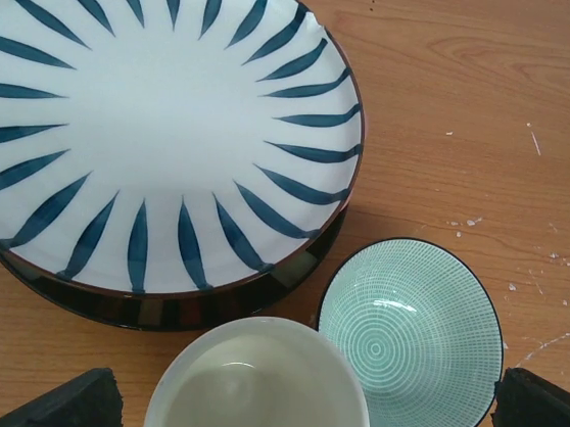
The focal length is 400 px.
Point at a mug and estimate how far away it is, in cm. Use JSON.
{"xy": [258, 408], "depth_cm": 23.6}
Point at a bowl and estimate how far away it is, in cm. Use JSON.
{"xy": [409, 314], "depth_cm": 26.3}
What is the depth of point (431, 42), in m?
0.360
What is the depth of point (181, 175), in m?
0.196
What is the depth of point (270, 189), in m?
0.204
